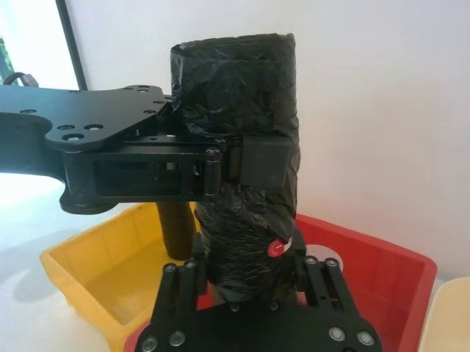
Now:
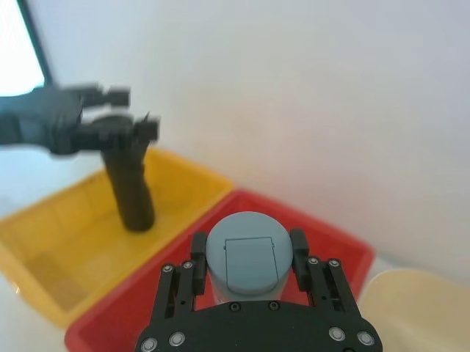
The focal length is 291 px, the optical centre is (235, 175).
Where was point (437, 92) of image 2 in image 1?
out of view
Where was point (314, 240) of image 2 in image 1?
[367, 257]
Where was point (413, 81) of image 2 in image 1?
[452, 89]
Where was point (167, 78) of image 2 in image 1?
hidden
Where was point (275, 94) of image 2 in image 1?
[311, 118]
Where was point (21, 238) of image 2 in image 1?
[74, 264]
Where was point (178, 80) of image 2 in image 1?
hidden
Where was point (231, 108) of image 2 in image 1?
hidden
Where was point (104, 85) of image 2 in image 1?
hidden
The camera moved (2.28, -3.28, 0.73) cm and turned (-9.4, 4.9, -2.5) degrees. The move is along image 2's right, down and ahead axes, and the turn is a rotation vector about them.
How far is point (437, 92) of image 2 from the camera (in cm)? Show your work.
Match in image 1: out of view, so can't triangulate
Estimated depth ≈ 27.2 cm
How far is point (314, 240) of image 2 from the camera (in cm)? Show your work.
Match in image 1: (367, 257)
Lens distortion: small
Without the rotation = (367, 257) rotated by (9.4, -4.9, 2.5) degrees = (332, 210)
Shift in y = 210 - 240 = -30 px
Pixels from centre = 210 - 175 = 35 px
Depth = (focal length × move down - pixels from centre × move ahead) / shift = (291 × (-3.28) - 35 × 0.73) / (-30) = (-954.48 - 25.55) / (-30) = -980.03 / (-30) = 32.7 cm
